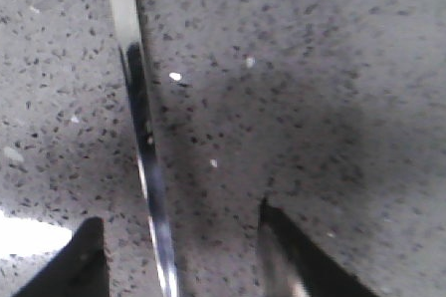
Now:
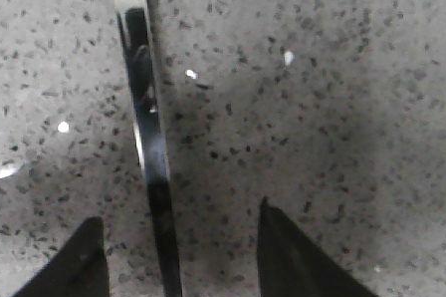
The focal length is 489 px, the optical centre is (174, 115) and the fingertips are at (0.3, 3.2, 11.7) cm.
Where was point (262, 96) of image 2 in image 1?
[230, 92]
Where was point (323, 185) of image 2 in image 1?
[282, 164]
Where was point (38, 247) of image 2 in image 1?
[52, 216]
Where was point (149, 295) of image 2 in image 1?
[144, 257]
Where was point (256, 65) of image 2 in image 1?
[225, 68]
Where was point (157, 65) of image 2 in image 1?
[147, 68]
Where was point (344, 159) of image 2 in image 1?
[299, 143]
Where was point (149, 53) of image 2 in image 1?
[141, 62]
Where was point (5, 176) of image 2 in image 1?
[27, 158]
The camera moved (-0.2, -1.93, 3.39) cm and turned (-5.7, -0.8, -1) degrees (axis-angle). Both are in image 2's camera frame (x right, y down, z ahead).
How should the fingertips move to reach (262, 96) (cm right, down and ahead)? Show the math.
Same point in image 1: (230, 92)
Lens distortion: small
Corrected for the turn = (230, 92) rotated by (5.7, 0.8, 1) degrees = (238, 44)
Parallax in y = 44 − 96 = -52 px
Pixels from centre = 44 − 115 = -71 px
Depth = (focal length × move down − pixels from centre × move ahead) / parallax = (489 × (-1.93) − (-71) × 3.39) / (-52) = (-943.77 − (-240.69)) / (-52) = -703.08 / (-52) = 13.5 cm
Right of the camera = (x − centre x) × depth / focal length = (262 − 174) × 13.5 / 489 = 2.4 cm
Down from the camera = (y − centre y) × depth / focal length = (96 − 115) × 13.5 / 489 = -0.5 cm
From the fingertips = (right, down, depth) − fingertips = (2.4, -0.5, 13.5) − (0.3, 3.2, 11.7) = (2.1, -3.7, 1.8) cm
Would closing now pinch that exact spot? no
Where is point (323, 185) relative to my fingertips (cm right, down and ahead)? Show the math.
Same point in image 1: (282, 164)
Lens distortion: small
Corrected for the turn = (282, 164) rotated by (5.7, 0.8, 1) degrees = (288, 117)
Parallax in y = 117 − 185 = -68 px
Pixels from centre = 117 − 115 = 2 px
Depth = (focal length × move down − pixels from centre × move ahead) / parallax = (489 × (-1.93) − 2 × 3.39) / (-68) = (-943.77 − 6.78) / (-68) = -950.55 / (-68) = 14.0 cm
Right of the camera = (x − centre x) × depth / focal length = (323 − 174) × 14.0 / 489 = 4.3 cm
Down from the camera = (y − centre y) × depth / focal length = (185 − 115) × 14.0 / 489 = 2.0 cm
From the fingertips = (right, down, depth) − fingertips = (4.3, 2.0, 14.0) − (0.3, 3.2, 11.7) = (4.0, -1.2, 2.3) cm
Would closing now pinch that exact spot? no
